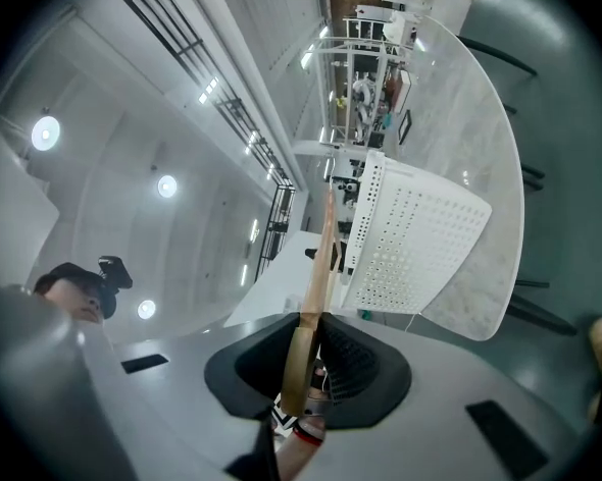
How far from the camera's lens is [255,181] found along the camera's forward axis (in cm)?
652.6

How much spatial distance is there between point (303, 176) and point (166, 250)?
463.2 cm

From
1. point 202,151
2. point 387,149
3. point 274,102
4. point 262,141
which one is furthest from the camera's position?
point 202,151

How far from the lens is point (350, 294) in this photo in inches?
12.30

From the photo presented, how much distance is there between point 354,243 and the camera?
52.2cm

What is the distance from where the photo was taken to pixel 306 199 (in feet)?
17.62

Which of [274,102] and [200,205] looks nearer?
[274,102]

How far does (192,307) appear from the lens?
468.1 centimetres

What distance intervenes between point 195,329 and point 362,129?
25.667 feet

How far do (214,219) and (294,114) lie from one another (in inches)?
166.91

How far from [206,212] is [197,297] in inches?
119.65

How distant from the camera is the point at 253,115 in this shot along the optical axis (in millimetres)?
2246

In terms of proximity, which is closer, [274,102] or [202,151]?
[274,102]

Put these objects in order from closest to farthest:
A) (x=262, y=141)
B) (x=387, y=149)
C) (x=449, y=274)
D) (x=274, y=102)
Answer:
(x=449, y=274)
(x=387, y=149)
(x=274, y=102)
(x=262, y=141)

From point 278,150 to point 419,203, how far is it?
3.71 meters

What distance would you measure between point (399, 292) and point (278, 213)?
228.44 inches

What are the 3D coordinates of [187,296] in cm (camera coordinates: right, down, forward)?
(-387.9, 187.5, 446.6)

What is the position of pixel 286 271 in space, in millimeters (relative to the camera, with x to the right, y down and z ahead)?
(-371, 774, 3788)

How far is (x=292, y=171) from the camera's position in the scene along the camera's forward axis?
14.003ft

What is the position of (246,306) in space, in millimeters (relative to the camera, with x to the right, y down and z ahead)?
(-1476, 1760, 3869)

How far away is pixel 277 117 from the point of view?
7.674 ft

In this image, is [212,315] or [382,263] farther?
[212,315]

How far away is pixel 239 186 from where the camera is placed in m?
5.94
